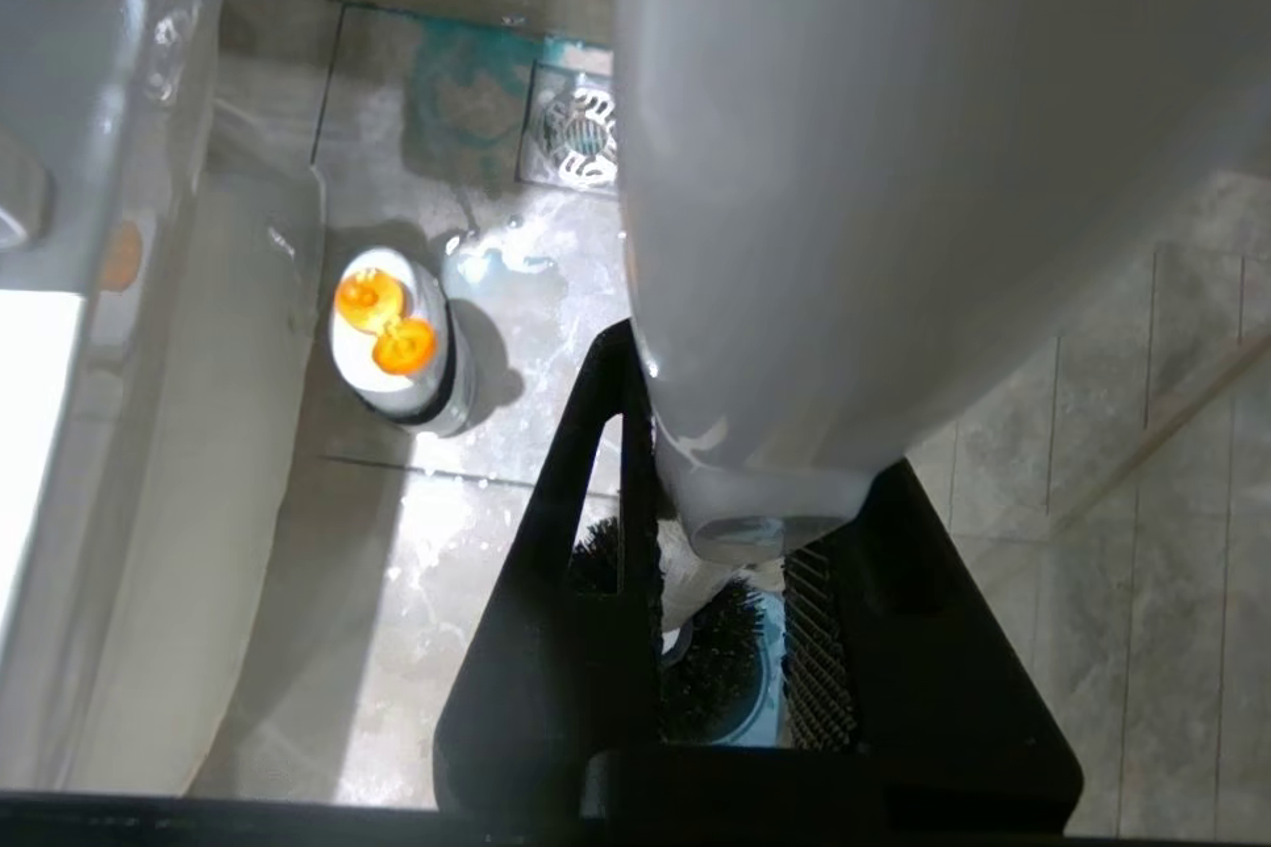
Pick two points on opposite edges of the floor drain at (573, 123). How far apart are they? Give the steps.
Actual size ≈ 9.9 cm
Endpoints: (564, 188), (582, 72)
Size in pixels = √((582 − 564)² + (188 − 72)²) = 117 px
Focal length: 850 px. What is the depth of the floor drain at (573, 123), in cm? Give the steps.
Depth = focal length × actual size / size in pixels = 850 × 9.9 / 117 = 71.9 cm
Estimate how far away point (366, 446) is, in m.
0.640
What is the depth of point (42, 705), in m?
0.250
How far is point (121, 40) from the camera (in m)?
0.245
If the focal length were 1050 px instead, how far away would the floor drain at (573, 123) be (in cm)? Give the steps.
Depth = focal length × actual size / size in pixels = 1050 × 9.9 / 117 = 88.8 cm
